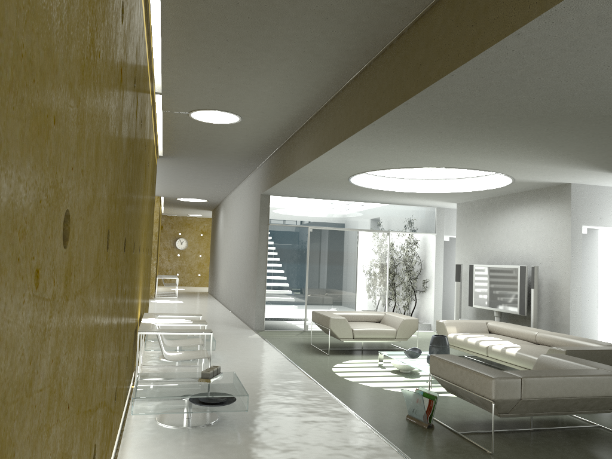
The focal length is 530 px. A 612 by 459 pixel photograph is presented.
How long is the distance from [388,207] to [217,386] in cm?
746

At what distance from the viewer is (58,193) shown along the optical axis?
1183mm

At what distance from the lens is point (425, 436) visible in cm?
435

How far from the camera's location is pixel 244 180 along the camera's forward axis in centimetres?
1276

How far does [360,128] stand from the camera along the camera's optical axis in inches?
205

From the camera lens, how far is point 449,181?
30.3 feet

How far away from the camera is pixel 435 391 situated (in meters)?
5.97

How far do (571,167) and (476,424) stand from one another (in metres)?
3.59

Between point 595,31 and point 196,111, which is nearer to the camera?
point 595,31

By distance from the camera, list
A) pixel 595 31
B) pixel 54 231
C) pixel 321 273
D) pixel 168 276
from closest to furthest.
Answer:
pixel 54 231 < pixel 595 31 < pixel 321 273 < pixel 168 276

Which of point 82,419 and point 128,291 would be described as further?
point 128,291

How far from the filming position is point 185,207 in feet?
67.8

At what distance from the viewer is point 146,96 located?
4.83m

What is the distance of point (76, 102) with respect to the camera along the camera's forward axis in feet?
4.39

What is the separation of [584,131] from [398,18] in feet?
7.08

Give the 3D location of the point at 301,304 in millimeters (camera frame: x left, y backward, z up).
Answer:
(91, -10705, -1515)

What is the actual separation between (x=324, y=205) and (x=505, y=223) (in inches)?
140

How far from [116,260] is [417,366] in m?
4.57

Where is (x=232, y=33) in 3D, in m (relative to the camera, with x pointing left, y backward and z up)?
(0.62, -4.49, 1.66)

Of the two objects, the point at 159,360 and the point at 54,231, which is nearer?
the point at 54,231

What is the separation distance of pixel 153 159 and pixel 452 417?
5.62m

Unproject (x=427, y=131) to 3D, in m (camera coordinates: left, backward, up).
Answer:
(-1.18, -5.13, 0.95)

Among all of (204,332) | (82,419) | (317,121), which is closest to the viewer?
(82,419)
